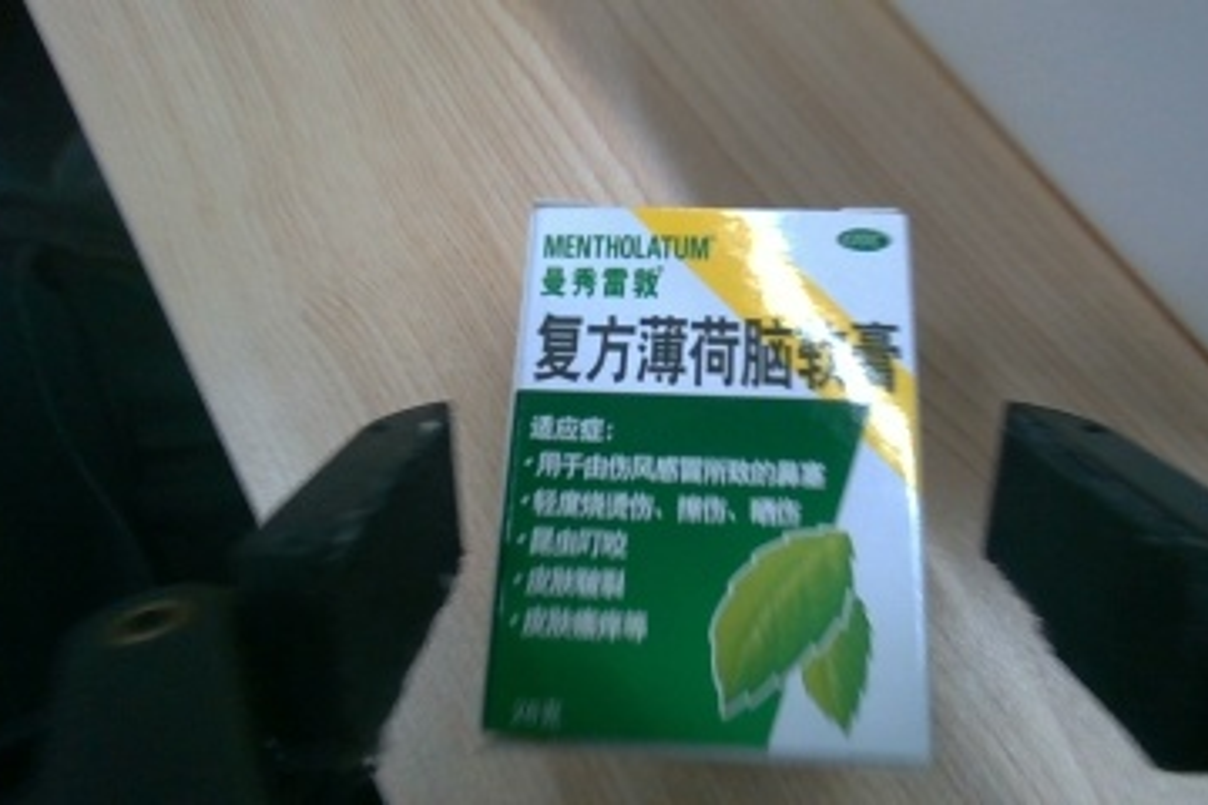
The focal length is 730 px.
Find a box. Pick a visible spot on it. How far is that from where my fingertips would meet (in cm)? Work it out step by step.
Where the fingertips would meet: at (717, 444), depth ≈ 11.2 cm
Box: at (706, 608), depth ≈ 7.7 cm
Forward = object depth - fingertip depth = 7.7 - 11.2 = -3.5 cm
Right of the fingertips ≈ -0.4 cm
Down from the fingertips ≈ 1.5 cm
Distance = √(forward² + right² + down²) = √((-3.5)² + (-0.4)² + 1.5²) = 3.8 cm
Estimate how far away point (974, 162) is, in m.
0.140
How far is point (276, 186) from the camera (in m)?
0.148
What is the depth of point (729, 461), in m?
0.081
